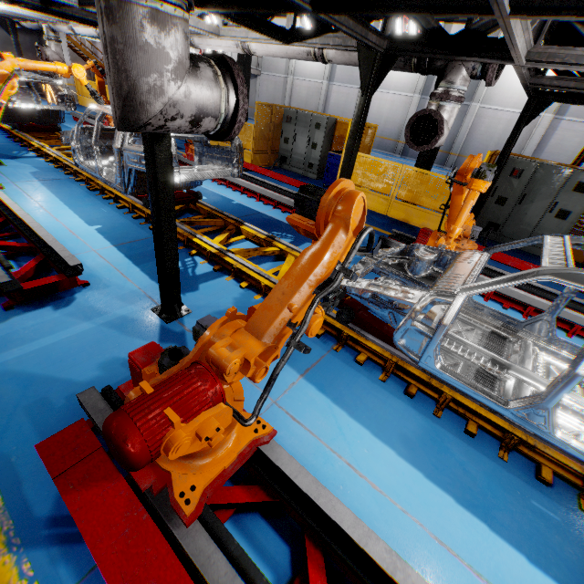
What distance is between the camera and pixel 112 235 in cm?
530

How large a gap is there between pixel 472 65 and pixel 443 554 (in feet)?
19.0

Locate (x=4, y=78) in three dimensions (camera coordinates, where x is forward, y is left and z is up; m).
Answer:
(4.79, 4.72, 3.51)

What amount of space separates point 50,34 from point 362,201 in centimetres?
1719

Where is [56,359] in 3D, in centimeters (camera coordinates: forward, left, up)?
(298, 241, -69)

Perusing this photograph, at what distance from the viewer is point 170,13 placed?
5.29 feet

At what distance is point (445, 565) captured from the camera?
2.09 metres

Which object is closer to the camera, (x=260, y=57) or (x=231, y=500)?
(x=231, y=500)

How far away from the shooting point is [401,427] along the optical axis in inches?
117

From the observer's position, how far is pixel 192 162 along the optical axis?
9.45 m

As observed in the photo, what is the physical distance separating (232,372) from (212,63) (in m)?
2.09

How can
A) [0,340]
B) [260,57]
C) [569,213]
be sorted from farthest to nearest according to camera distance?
[260,57] → [569,213] → [0,340]

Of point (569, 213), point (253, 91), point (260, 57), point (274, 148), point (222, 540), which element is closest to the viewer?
point (222, 540)

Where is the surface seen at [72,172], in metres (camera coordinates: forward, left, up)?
(7.61, 5.72, 3.13)

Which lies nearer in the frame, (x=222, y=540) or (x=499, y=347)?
(x=222, y=540)

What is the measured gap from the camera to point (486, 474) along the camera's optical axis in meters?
2.69

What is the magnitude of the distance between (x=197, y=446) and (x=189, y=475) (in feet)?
1.57

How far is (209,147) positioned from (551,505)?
7.47 metres

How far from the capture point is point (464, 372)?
10.8 feet

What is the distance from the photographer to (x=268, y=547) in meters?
2.02

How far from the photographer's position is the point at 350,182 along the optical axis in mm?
1859

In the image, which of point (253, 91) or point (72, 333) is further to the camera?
point (253, 91)

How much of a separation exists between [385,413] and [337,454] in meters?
0.75
